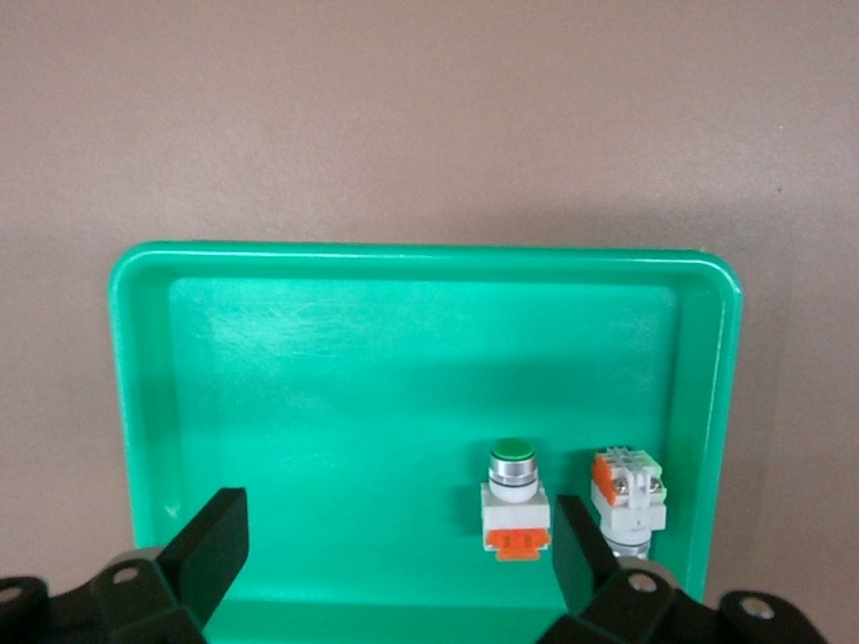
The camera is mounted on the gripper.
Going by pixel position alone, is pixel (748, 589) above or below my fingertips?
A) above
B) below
B) below
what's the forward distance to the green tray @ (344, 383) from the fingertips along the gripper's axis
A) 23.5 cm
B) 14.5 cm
B) 14.5 cm
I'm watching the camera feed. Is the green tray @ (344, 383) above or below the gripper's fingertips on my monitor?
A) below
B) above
B) above
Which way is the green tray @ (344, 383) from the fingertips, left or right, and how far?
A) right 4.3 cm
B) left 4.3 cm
B) left 4.3 cm
